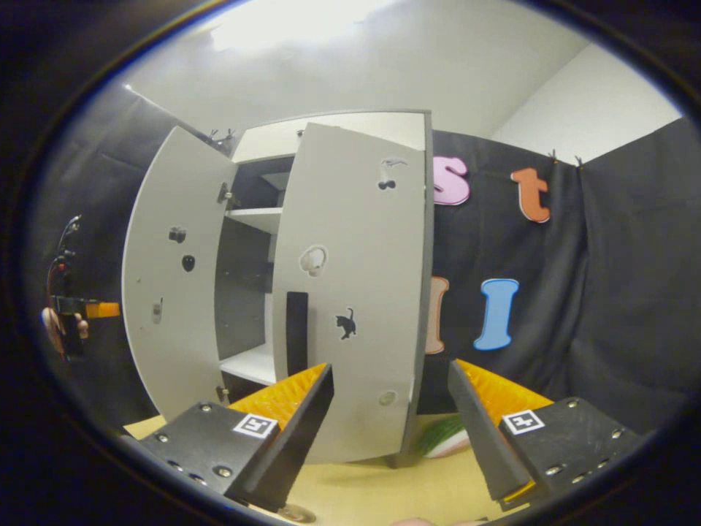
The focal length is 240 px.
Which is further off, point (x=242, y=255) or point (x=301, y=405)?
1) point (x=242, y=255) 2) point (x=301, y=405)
1
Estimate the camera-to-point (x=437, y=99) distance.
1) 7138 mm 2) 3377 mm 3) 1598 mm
3
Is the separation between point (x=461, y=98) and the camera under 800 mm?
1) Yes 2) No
2
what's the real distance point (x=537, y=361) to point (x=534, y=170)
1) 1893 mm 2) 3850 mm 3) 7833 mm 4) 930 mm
4
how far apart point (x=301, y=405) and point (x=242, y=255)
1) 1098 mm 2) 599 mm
2
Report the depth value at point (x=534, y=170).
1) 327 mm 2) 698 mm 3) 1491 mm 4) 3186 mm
2
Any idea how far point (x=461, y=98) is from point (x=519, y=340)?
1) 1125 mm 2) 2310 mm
2
